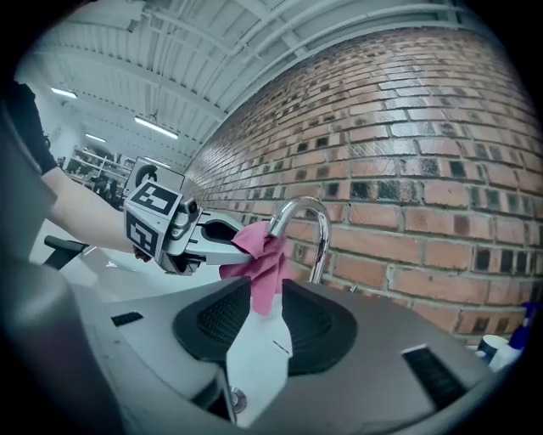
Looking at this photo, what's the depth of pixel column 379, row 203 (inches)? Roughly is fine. 9 in.
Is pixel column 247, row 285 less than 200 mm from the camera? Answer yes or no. yes
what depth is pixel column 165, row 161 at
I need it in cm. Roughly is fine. Roughly 386 cm from the viewpoint.
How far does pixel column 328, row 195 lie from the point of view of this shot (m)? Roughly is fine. I'd say 0.33 m.
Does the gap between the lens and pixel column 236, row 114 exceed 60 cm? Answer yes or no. yes
